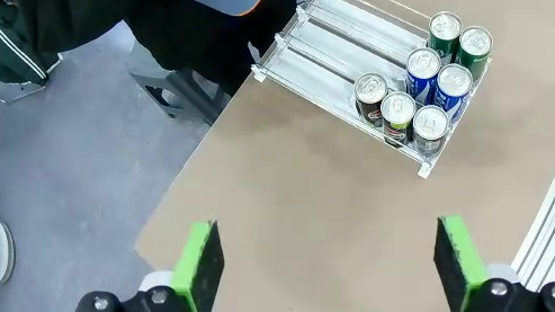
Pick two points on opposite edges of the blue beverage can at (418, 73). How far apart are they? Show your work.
Real span ~ 4.5 cm
Edges: (407, 71), (436, 78)
Apparent span = sqrt((436 - 407)**2 + (78 - 71)**2) = 30 px
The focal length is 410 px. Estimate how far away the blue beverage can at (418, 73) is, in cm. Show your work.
Depth = focal length * real span / apparent span = 410 * 4.5 / 30 = 61.5 cm
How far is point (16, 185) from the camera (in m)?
1.80
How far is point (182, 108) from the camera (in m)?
1.79
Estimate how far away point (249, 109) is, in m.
0.76
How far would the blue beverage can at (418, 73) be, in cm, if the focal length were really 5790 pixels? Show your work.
Depth = focal length * real span / apparent span = 5790 * 4.5 / 30 = 868.5 cm
